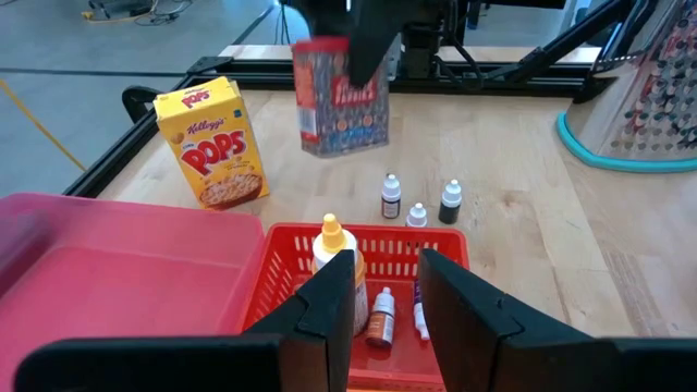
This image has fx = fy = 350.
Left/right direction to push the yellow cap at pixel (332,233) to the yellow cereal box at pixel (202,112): left.
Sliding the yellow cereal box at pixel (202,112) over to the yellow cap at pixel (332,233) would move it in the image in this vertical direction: down.
